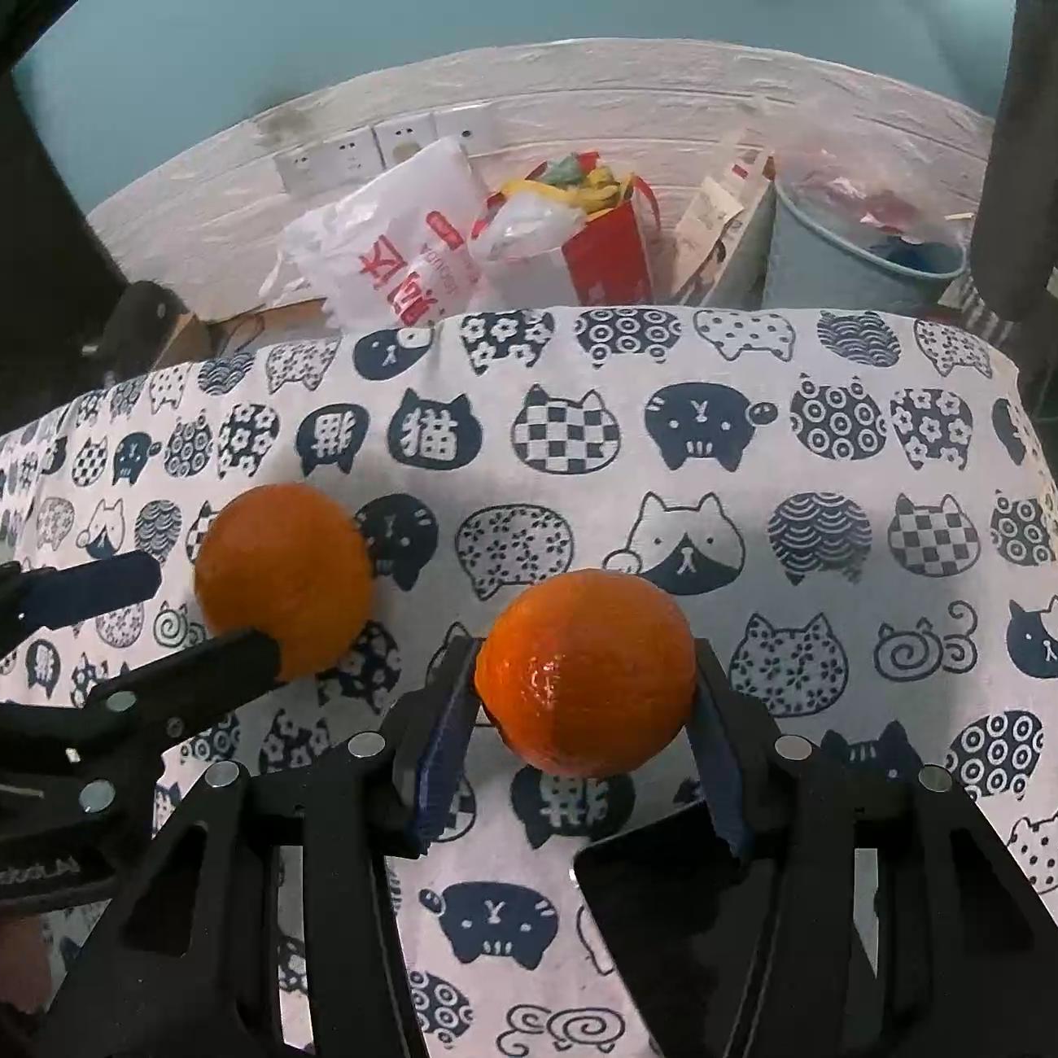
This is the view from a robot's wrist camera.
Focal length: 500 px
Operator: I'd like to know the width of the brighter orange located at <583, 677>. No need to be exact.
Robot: 0.04 m.
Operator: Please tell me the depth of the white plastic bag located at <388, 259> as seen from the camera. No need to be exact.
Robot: 0.52 m.
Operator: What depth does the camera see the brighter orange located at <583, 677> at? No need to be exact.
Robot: 0.09 m.
